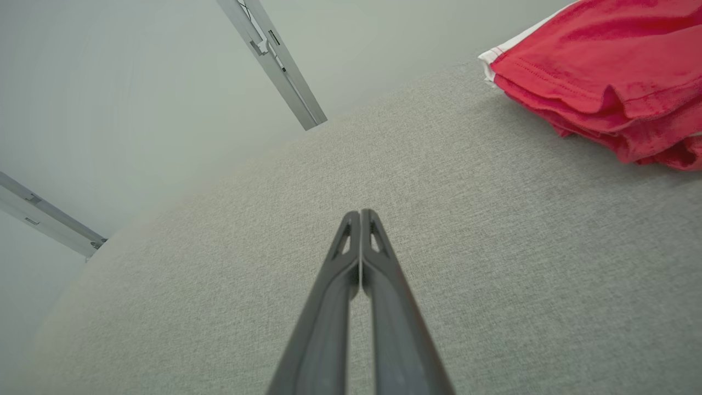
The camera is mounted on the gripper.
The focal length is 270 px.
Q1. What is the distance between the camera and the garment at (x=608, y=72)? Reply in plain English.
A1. The distance between the lens and the garment at (x=608, y=72) is 6.8 inches.

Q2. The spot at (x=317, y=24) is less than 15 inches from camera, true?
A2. no

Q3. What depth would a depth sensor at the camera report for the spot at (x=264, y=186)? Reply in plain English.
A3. From the viewpoint of this photo, the spot at (x=264, y=186) is 14.7 inches away.

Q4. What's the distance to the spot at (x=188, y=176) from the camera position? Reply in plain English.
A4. The distance between the lens and the spot at (x=188, y=176) is 35.2 inches.

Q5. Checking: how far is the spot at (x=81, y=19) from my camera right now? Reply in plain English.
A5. The distance between the lens and the spot at (x=81, y=19) is 23.0 inches.

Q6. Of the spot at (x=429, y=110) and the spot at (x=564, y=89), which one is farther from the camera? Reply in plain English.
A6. Of the spot at (x=564, y=89) and the spot at (x=429, y=110), the one farther from the camera is the spot at (x=429, y=110).

